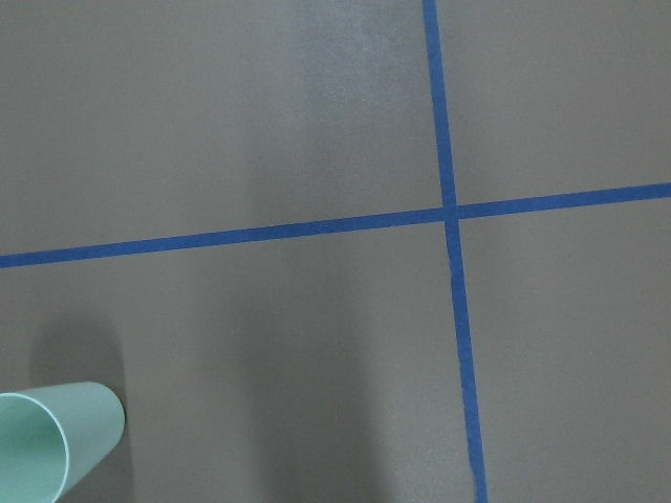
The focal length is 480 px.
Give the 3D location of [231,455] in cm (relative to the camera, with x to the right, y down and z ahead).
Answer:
(-7.8, 15.4, 36.2)

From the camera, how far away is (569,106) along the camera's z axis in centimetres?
34.9

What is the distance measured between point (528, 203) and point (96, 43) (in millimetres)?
359

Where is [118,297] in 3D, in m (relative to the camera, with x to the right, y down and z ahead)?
(-0.169, 0.037, 0.376)

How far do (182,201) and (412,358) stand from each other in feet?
0.69

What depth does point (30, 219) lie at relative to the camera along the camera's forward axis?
387 mm

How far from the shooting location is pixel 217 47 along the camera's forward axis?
0.38m

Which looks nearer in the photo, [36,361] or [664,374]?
[664,374]

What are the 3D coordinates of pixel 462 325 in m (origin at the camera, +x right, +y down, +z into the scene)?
(0.092, 0.055, 0.350)

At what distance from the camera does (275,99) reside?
1.218 feet

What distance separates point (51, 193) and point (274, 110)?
19.1 cm

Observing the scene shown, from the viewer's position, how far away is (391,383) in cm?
35.3

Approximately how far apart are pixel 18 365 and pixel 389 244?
307mm

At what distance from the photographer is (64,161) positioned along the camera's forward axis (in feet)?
1.27

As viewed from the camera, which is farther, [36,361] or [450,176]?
[36,361]

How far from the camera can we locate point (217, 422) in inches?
14.33

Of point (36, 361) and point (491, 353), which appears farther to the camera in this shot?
point (36, 361)

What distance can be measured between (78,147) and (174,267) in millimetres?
126

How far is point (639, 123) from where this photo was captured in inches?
13.54

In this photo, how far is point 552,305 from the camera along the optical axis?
13.58 inches

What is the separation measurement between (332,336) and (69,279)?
0.698 feet
